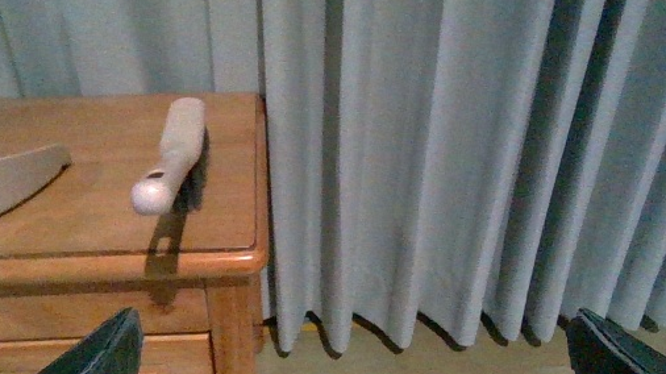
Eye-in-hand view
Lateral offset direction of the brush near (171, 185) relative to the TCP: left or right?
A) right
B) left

B

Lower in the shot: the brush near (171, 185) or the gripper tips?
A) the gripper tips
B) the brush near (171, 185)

A

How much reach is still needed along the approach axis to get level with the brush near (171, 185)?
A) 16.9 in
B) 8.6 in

B

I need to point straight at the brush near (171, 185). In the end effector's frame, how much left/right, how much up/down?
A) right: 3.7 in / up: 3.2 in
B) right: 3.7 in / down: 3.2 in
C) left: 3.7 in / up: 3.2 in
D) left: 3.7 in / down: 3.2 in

D

